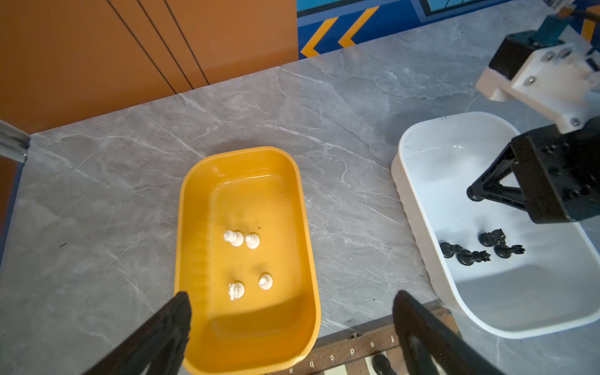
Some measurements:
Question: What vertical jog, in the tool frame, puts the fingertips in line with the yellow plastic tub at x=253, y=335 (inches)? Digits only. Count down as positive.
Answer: 8.0

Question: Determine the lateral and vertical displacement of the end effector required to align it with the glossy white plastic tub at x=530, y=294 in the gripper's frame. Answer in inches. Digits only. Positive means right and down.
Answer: [12.2, 6.1]

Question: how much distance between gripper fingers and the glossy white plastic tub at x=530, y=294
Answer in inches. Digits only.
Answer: 14.5

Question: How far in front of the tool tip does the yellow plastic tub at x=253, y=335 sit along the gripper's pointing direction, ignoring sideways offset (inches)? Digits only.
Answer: 4.1

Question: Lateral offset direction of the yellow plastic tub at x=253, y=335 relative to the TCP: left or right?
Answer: left

